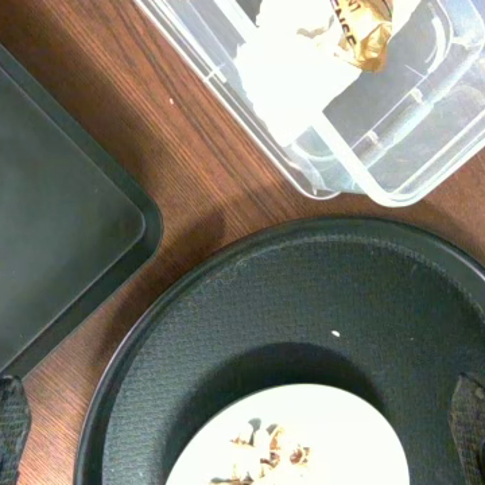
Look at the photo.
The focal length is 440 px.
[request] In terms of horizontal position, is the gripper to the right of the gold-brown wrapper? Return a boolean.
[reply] False
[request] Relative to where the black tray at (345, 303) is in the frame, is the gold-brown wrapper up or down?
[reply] Up.
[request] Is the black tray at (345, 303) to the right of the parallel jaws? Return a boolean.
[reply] True
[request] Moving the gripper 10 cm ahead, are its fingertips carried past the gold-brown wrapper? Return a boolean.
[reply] False
